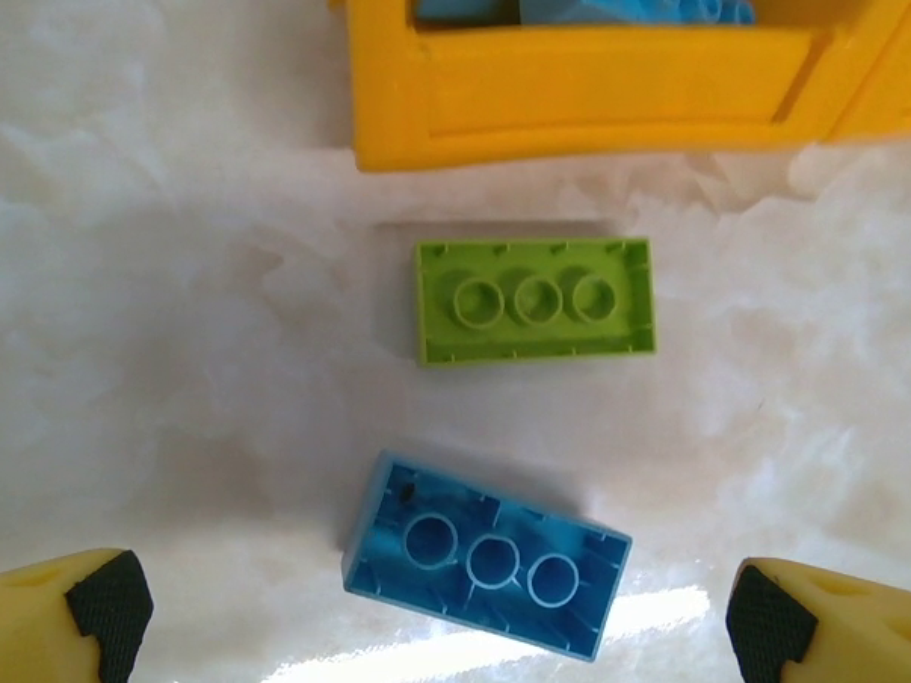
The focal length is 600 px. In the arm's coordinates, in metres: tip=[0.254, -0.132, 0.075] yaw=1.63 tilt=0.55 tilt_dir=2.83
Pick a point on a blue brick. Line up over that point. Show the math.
Blue brick: at (443, 547)
Where the gripper would land: (389, 521)
Gap right in the image ≈ 0.012 m
Gap up in the image ≈ -0.006 m
Image right, in the arm's axes = (cos(yaw), sin(yaw)) = (cos(1.63), sin(1.63)) = (-0.059, 0.998)
Image up, in the arm's axes = (-sin(yaw), cos(yaw)) = (-0.998, -0.059)
Move = gap right · image right + gap up · image up = 0.012 · (-0.059, 0.998) + (-0.006) · (-0.998, -0.059) = (0.005, 0.012) m
Target = tip + move = (0.254, -0.132) + (0.005, 0.012) = (0.259, -0.120) m
Length of the move = √(0.005² + 0.012²) = 0.013 m
Lined up already (within 0.02 m)? 0.013 < 0.02, so yes
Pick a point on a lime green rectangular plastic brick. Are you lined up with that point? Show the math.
Lime green rectangular plastic brick: at (499, 301)
Where the gripper would land: (389, 521)
Gap right in the image ≈ 0.027 m
Gap up in the image ≈ 0.054 m
Image right, in the arm's axes = (cos(yaw), sin(yaw)) = (cos(1.63), sin(1.63)) = (-0.059, 0.998)
Image up, in the arm's axes = (-sin(yaw), cos(yaw)) = (-0.998, -0.059)
Move = gap right · image right + gap up · image up = 0.027 · (-0.059, 0.998) + 0.054 · (-0.998, -0.059) = (-0.055, 0.024) m
Target = tip + move = (0.254, -0.132) + (-0.055, 0.024) = (0.199, -0.108) m
Length of the move = √((-0.055)² + 0.024²) = 0.060 m
Lined up (within 0.02 m)? 0.060 ≥ 0.02, so no
